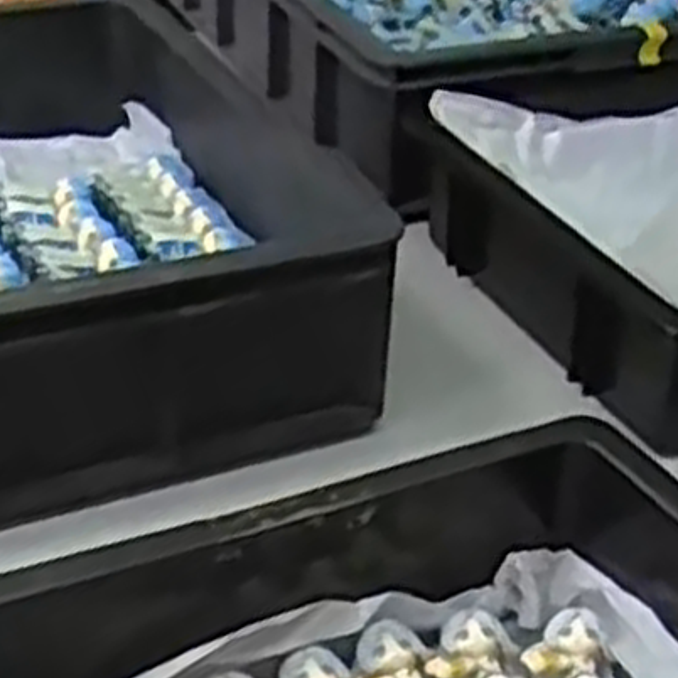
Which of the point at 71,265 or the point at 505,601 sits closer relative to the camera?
the point at 505,601

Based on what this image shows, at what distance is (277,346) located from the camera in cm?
62.9

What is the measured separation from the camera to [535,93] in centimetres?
85.0

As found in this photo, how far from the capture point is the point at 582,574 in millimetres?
539

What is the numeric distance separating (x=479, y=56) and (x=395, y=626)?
1.477 feet

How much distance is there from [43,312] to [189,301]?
2.63 inches

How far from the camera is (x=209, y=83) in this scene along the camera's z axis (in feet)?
2.475

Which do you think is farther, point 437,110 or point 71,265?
point 437,110

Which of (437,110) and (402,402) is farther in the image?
(437,110)

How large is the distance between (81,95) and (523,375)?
0.388 m

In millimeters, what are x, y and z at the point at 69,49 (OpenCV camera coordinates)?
(-184, -197, 891)

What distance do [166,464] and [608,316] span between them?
0.793ft

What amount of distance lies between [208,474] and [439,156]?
263 millimetres

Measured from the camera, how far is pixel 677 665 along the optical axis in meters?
0.492

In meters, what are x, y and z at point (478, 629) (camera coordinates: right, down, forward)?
(0.057, 0.119, 0.513)

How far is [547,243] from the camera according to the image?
72.2cm

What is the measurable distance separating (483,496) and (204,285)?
16.1cm

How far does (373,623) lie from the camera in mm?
514

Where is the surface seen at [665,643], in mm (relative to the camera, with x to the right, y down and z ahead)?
(130, 121, 499)

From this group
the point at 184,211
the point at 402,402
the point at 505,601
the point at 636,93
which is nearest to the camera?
the point at 505,601

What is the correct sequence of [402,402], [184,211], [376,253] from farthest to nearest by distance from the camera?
[184,211], [402,402], [376,253]

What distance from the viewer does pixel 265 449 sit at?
664 millimetres

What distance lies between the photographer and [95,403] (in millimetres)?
594
